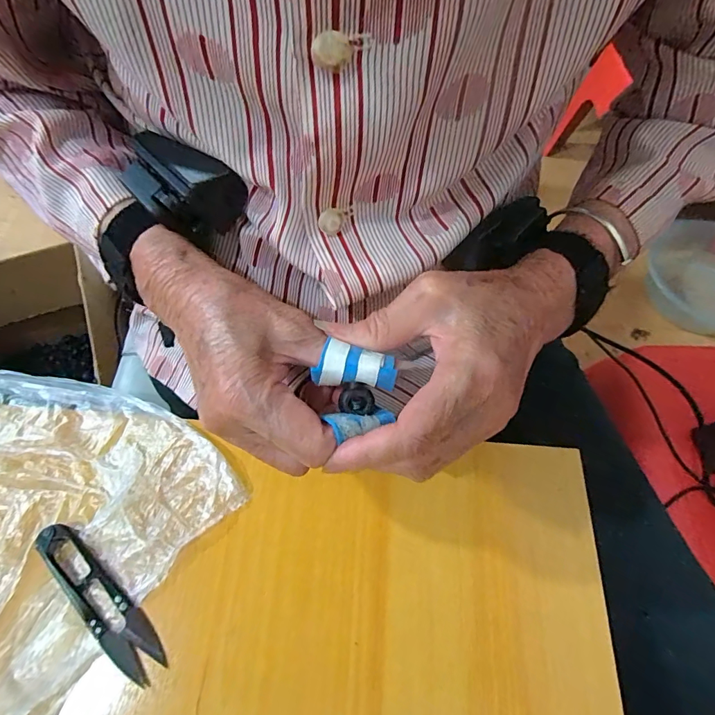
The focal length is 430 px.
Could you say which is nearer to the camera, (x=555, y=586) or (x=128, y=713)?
(x=128, y=713)

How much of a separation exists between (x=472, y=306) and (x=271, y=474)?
0.169m

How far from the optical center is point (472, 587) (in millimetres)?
254

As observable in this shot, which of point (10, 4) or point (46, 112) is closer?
point (10, 4)

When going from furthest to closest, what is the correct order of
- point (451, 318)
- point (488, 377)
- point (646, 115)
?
1. point (646, 115)
2. point (451, 318)
3. point (488, 377)

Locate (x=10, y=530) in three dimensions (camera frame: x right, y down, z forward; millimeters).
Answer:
(-209, 104, 256)

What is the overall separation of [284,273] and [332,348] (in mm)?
76

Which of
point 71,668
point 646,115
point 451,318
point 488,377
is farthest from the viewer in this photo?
point 646,115

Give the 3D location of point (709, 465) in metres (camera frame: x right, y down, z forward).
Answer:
(0.388, 0.120, 0.470)

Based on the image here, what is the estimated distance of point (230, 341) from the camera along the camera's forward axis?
0.193 meters

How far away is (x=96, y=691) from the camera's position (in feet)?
0.726

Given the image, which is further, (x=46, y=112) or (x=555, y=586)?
(x=555, y=586)

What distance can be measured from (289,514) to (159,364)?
161 millimetres

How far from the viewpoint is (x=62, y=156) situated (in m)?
0.228

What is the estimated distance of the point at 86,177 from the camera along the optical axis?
0.229m

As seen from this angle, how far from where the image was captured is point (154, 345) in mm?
345

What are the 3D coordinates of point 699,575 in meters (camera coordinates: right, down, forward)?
(0.245, 0.156, 0.305)

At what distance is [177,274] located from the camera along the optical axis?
0.214 meters

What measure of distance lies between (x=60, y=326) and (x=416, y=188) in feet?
2.746

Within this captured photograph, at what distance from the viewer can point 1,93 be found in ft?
0.771

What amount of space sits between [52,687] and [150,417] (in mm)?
148

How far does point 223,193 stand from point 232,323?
0.069m

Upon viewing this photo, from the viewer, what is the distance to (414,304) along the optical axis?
0.205 metres
